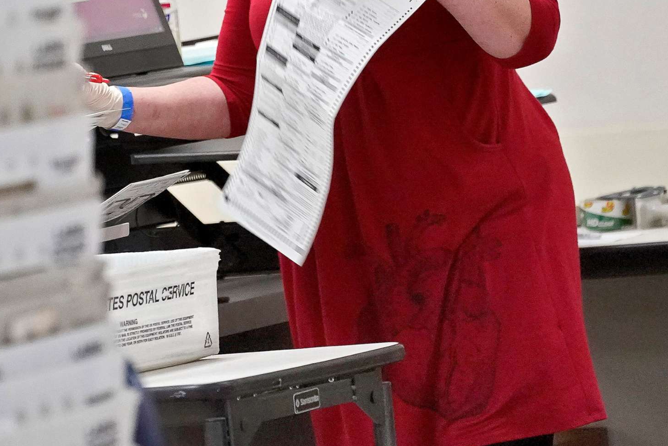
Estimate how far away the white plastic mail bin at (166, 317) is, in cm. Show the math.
Endpoints: (158, 251), (158, 368)
Real size ≈ 15.0 cm
Size in the image = 368 - 251 = 117 px
Focal length ≈ 5350 px
Depth = focal length * real size / size in the image = 5350 * 15.0 / 117 = 685.9 cm
